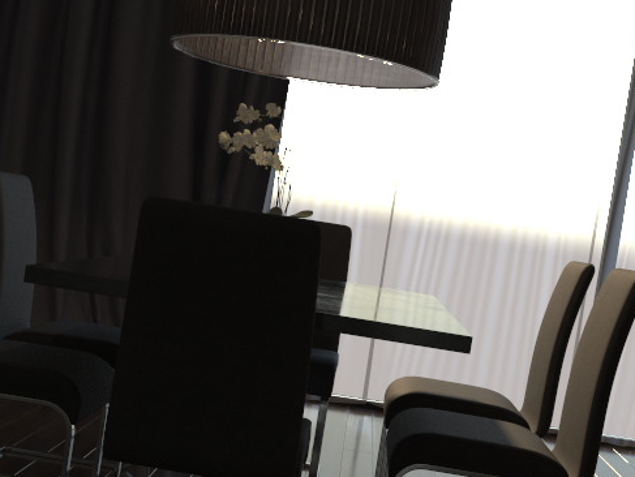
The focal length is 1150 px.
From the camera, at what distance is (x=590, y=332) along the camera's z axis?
3073 mm

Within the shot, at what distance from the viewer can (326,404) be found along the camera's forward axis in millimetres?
4001

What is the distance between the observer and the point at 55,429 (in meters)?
4.46

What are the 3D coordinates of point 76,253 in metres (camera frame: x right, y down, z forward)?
(-1.23, 0.08, 5.86)

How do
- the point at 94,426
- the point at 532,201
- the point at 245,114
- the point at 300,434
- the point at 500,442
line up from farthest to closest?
the point at 532,201, the point at 94,426, the point at 245,114, the point at 500,442, the point at 300,434

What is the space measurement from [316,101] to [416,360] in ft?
4.89

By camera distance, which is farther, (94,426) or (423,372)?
(423,372)

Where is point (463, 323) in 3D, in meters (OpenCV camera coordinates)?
(0.78, 0.46, 6.16)

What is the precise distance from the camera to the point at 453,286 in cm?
612

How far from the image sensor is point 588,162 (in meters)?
6.17

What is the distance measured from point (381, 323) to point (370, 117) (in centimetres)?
357

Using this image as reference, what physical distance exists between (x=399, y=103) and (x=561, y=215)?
3.44ft

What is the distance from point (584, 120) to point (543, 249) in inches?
28.5

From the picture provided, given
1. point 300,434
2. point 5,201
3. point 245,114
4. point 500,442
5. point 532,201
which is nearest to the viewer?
point 300,434

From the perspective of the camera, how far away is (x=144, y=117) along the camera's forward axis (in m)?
5.92

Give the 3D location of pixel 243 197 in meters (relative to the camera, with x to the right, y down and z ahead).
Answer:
(-0.39, -0.21, 5.98)

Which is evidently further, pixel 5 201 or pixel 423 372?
pixel 423 372

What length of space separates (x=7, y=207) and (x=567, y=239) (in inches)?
136

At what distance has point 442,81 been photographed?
6.12 metres

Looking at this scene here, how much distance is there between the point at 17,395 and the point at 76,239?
304cm

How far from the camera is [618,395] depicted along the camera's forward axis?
6240mm

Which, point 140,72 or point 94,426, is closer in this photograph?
point 94,426

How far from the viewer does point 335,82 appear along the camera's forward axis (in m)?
3.76
